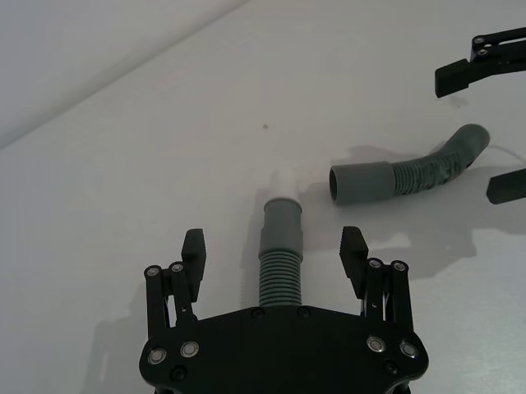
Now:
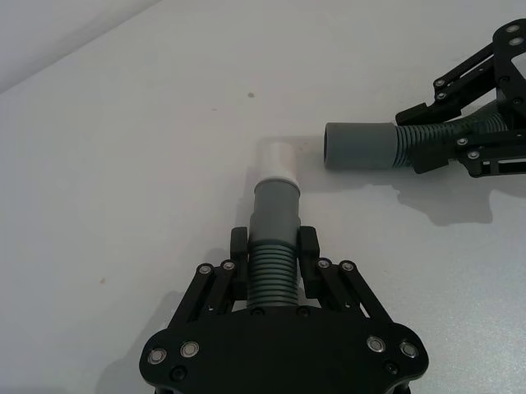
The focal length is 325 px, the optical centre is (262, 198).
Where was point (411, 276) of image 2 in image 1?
hidden
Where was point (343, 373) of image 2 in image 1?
on the gripper
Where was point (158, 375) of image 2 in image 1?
on the gripper
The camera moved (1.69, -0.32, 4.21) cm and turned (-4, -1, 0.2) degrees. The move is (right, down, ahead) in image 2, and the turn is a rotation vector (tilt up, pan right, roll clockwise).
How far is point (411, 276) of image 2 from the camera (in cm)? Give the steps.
Match in image 1: hidden, so can't triangulate
Depth ~ 14.2 cm
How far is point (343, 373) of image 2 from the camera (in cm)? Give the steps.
Match in image 1: it moves with the camera, so can't triangulate
Depth ~ 7.7 cm
